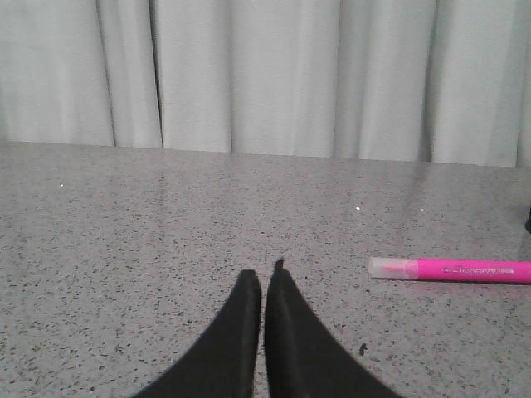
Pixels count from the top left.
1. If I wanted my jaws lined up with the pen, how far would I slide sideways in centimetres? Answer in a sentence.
It's 14.4 cm to the right.
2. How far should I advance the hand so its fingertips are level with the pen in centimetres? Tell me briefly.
17.1 cm.
